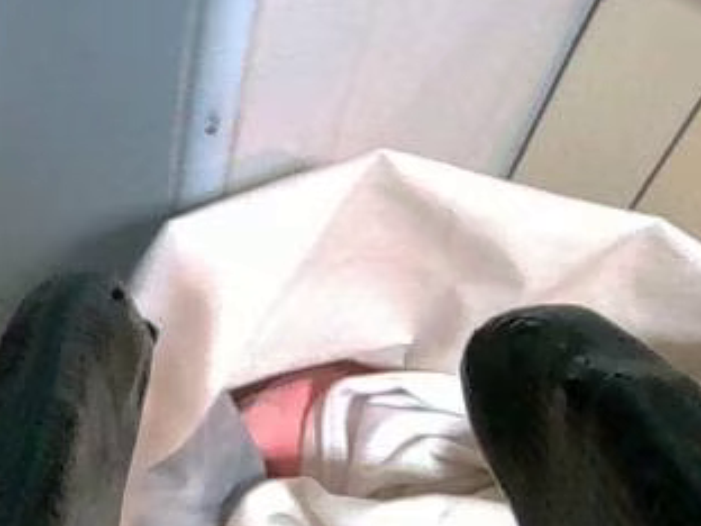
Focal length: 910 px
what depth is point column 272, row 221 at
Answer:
Somewhere near 237 mm.
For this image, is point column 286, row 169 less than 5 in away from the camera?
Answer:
No
